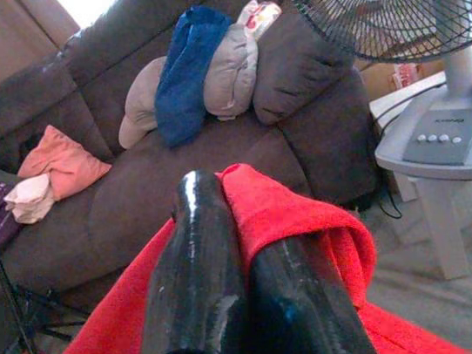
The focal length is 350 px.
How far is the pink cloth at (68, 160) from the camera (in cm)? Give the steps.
Actual size ≈ 19.6 cm
Edge pixels: (52, 185), (80, 144)
Apparent size = sqrt((80 - 52)^2 + (185 - 144)^2) = 50 px
Distance = focal length * actual size / apparent size = 350 * 19.6 / 50 = 137.2 cm
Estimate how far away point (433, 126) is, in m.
0.596
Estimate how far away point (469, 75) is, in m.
0.568
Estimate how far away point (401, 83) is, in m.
0.838
